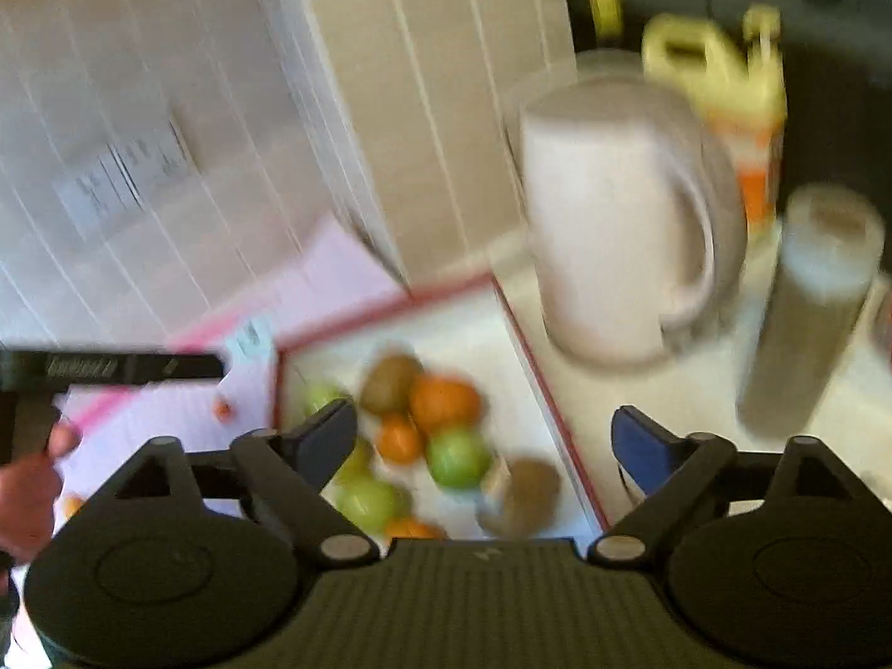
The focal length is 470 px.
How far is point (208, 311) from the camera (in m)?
0.554
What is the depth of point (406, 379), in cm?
38.5
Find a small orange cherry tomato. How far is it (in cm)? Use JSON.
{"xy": [408, 522], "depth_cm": 29.8}
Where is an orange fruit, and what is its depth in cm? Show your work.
Pixel: (443, 403)
Edges: (410, 408), (478, 393)
Size in the image = √((478 - 410)² + (408 - 393)²) = 70 px
Real size ≈ 5.4 cm
Distance from the camera = focal length · real size / size in the image = 470 · 5.4 / 70 = 36.3 cm
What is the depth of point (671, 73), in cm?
39.1
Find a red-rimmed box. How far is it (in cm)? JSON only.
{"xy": [460, 329], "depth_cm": 46.1}
